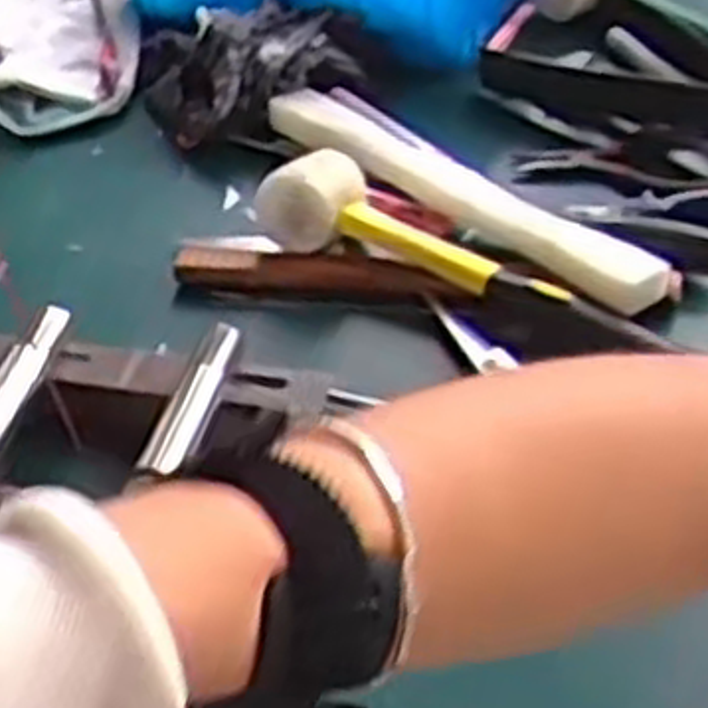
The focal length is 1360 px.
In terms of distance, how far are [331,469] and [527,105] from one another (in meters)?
0.66

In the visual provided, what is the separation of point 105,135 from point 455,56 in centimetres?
24.8

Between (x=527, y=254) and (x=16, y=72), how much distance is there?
1.358 ft

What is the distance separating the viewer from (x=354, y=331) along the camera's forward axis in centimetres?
78.4

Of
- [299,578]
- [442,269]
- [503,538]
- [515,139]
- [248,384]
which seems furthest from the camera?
[515,139]

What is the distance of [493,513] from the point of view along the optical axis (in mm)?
314

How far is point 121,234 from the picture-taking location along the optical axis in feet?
2.79

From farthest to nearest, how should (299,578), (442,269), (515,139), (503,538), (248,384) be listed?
(515,139)
(442,269)
(248,384)
(503,538)
(299,578)

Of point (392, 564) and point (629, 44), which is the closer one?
point (392, 564)

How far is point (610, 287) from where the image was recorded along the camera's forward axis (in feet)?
2.37

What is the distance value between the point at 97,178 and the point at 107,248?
0.234ft

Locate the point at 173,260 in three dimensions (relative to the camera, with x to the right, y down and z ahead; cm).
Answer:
(-11.1, -5.8, 83.7)

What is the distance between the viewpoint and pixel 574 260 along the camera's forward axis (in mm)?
740

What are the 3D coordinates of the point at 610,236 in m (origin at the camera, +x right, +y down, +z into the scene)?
(0.141, -0.065, 0.749)

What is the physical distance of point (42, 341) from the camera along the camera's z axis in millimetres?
709

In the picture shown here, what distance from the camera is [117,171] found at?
90.3 centimetres

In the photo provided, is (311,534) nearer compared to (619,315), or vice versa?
(311,534)

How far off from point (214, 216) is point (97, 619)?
2.082 ft

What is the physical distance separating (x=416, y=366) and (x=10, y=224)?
27.3cm

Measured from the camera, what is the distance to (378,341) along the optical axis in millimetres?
781

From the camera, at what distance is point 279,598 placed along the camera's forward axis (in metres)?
0.28

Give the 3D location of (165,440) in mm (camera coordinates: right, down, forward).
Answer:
(-92, 42, 665)
